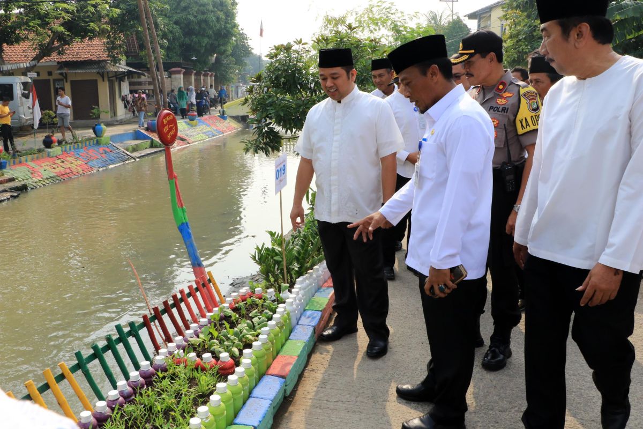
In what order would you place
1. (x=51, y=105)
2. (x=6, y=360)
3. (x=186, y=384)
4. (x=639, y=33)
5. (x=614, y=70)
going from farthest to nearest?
(x=51, y=105)
(x=639, y=33)
(x=6, y=360)
(x=186, y=384)
(x=614, y=70)

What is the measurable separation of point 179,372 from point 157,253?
522 centimetres

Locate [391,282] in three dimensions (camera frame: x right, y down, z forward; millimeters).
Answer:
(637, 612, 4961)

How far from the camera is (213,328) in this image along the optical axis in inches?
136

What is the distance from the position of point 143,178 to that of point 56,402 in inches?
427

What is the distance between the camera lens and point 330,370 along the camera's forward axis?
3.38m

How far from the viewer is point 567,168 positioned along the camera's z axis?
205cm

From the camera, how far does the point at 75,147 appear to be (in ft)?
52.5

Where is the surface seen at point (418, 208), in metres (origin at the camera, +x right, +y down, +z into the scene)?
(0.44, -0.03, 2.48)

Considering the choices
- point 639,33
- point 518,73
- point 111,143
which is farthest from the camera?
point 111,143

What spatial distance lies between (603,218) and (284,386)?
1.85 m

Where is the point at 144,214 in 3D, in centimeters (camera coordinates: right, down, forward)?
(-331, -1, 1030)

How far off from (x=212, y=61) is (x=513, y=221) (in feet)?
138

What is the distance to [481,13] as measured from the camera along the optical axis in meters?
53.1

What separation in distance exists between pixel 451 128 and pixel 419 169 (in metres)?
0.26

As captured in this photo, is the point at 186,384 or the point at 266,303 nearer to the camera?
the point at 186,384

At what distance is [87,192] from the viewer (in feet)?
41.0

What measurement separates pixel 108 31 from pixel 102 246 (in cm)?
1648

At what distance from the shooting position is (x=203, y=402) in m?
2.76

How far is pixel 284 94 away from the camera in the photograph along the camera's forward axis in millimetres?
6938

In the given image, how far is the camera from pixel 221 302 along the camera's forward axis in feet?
15.4

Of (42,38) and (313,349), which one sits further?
(42,38)

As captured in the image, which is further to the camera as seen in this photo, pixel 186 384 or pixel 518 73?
pixel 518 73
